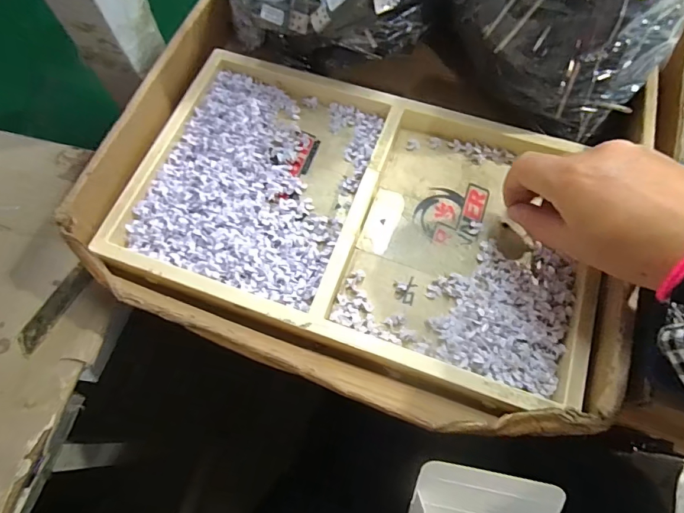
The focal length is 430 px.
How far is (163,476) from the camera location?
826mm

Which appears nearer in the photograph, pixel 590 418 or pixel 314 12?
pixel 590 418

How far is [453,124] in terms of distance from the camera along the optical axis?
334 millimetres

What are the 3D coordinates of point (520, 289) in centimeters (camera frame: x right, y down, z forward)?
(11.9, 2.2, 28.8)

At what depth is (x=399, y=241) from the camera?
31.1 cm

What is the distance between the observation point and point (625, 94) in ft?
0.991

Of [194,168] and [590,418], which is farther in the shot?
[194,168]

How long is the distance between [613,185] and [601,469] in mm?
362

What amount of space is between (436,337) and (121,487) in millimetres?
748

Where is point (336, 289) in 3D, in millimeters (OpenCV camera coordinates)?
(-4, 22, 286)

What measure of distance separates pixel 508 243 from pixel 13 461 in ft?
1.164

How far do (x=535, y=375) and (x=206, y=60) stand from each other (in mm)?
341

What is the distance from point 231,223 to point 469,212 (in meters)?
0.173

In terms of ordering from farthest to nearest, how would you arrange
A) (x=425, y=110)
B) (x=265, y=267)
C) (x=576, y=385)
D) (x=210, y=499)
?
(x=210, y=499)
(x=425, y=110)
(x=265, y=267)
(x=576, y=385)

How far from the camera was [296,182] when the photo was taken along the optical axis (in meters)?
0.327

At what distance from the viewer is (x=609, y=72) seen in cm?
28.4

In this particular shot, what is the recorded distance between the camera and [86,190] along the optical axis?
27.6 centimetres

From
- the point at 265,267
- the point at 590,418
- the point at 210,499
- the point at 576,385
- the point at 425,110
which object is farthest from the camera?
the point at 210,499

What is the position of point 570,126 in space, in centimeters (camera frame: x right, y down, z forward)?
(16.6, -9.5, 31.5)

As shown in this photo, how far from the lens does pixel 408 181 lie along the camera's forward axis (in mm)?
330

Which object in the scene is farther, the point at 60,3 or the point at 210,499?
the point at 210,499

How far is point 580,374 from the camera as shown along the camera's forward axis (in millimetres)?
255

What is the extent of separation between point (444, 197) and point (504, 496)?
0.644 feet
